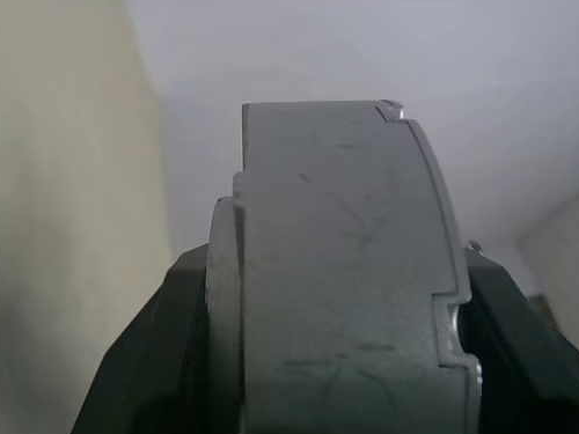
The spot at (1,264) vs the spot at (258,159): is the first one nearer the camera? Reply YES or NO. NO.
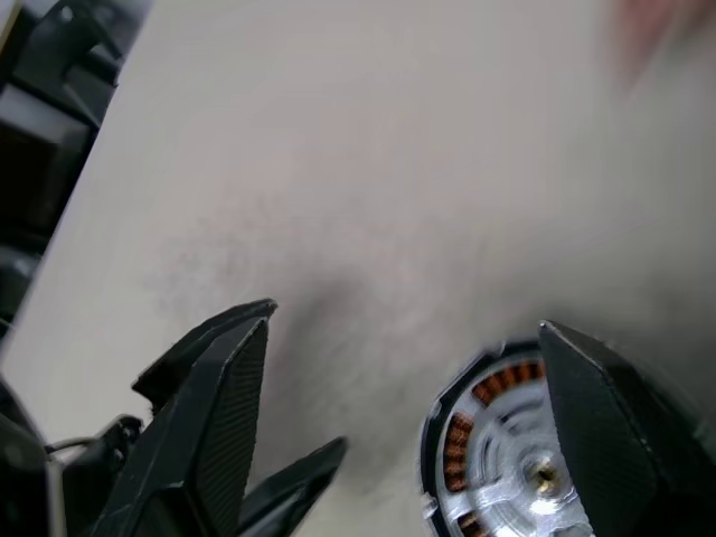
The spot at (661,483) vs the spot at (62,506): is the first one nearer the camera? Reply YES or NO. YES.
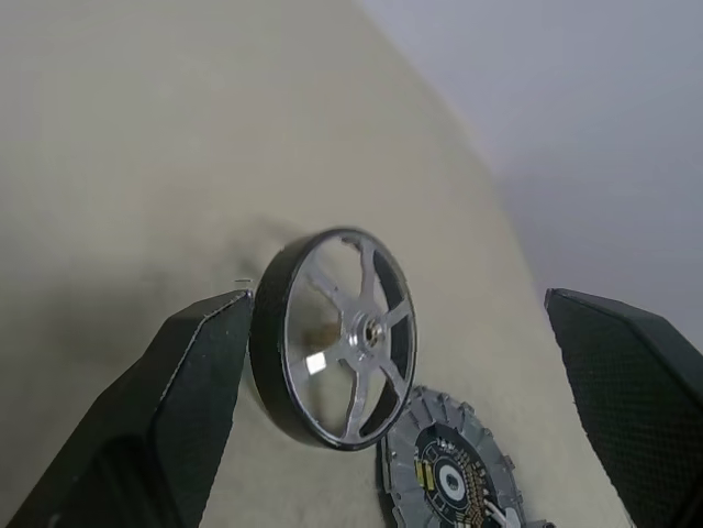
The spot at (391,464) vs the spot at (278,383): is the first one nearer the camera? Reply YES or NO. NO.
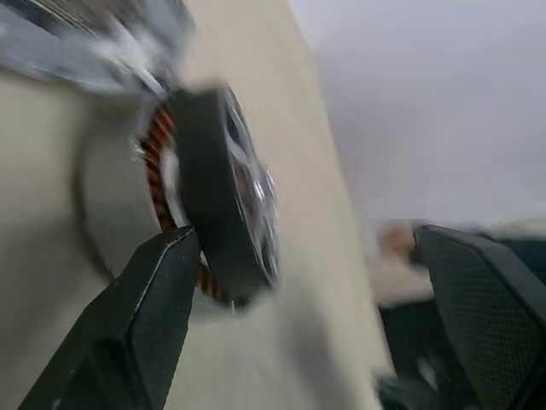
The spot at (490,363) vs the spot at (254,260): is the first one nearer the camera? Reply YES or NO. YES.
